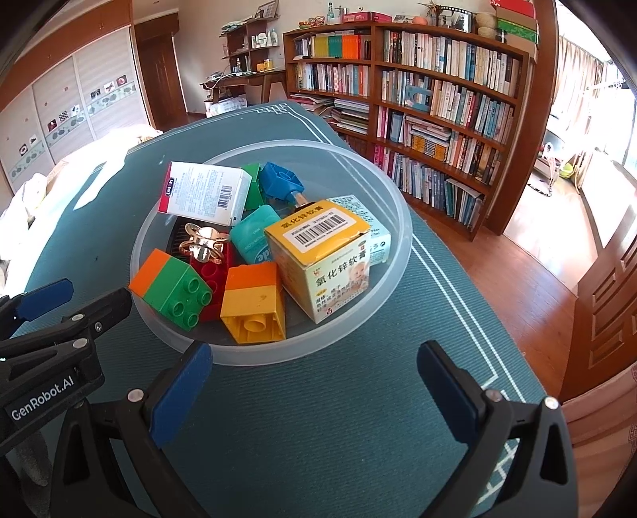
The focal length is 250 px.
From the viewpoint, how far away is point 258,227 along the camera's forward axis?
0.509 feet

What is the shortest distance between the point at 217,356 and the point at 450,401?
11.1cm

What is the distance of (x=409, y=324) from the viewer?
0.154 meters

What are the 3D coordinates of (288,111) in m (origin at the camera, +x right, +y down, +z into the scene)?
(-0.054, -0.344, 0.440)

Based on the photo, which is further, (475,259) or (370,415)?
(475,259)

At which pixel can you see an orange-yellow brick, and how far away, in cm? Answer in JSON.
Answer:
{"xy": [253, 303], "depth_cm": 12.4}

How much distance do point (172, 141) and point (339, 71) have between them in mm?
1403

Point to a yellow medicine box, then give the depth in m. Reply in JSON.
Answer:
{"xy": [322, 255], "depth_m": 0.114}

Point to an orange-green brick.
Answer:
(171, 287)

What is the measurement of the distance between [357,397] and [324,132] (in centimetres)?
36.6

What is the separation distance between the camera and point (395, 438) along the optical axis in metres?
0.109

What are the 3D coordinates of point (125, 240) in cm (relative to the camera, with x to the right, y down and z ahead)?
(-20.7, -3.6, 21.1)

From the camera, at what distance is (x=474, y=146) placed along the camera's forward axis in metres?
0.923

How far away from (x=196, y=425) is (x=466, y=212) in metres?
1.506

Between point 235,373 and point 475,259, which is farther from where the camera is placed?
point 475,259

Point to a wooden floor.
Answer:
(529, 259)

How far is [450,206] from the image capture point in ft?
4.130

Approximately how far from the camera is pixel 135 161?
36.2cm

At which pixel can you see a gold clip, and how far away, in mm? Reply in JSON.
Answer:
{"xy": [203, 241], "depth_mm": 157}

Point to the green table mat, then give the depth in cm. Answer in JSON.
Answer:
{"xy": [318, 438], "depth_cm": 11.2}

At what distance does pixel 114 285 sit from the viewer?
173 millimetres

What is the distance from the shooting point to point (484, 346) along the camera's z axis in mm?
137

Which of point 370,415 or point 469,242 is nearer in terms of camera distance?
point 370,415
